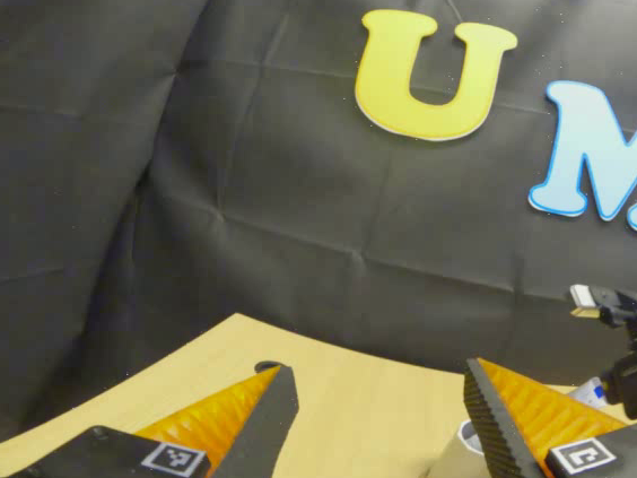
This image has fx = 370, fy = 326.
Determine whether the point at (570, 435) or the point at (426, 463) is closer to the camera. point at (570, 435)
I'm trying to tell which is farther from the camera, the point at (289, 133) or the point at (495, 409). point at (289, 133)
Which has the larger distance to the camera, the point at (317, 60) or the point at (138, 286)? point at (138, 286)
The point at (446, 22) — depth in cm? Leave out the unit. 66.5
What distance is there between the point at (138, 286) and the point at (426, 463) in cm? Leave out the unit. 88.0
